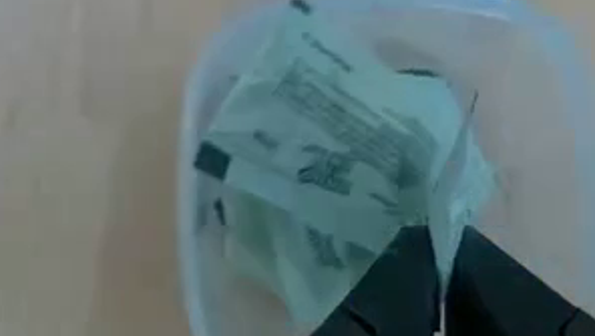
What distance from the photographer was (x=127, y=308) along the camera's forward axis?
162 mm

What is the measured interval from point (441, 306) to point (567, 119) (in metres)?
0.116

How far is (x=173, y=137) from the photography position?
6.44 inches

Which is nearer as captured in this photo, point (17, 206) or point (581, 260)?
point (17, 206)

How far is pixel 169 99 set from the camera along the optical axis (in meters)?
0.163

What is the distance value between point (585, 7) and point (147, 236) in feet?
0.458

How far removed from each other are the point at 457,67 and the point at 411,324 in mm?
120

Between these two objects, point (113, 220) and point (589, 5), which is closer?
point (113, 220)

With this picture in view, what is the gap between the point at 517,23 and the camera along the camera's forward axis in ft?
0.593

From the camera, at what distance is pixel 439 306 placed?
0.086 m

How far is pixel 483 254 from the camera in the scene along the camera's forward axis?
90 millimetres

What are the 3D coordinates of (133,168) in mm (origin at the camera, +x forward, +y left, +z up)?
(162, 39, 0)

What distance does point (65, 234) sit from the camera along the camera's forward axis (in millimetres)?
159

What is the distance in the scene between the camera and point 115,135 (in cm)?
16.1

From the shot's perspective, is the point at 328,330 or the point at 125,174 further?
the point at 125,174

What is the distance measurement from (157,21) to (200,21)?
10 millimetres

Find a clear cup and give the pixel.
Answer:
[585, 206]

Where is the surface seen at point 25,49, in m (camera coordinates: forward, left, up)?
(0.157, 0.063, 0.028)
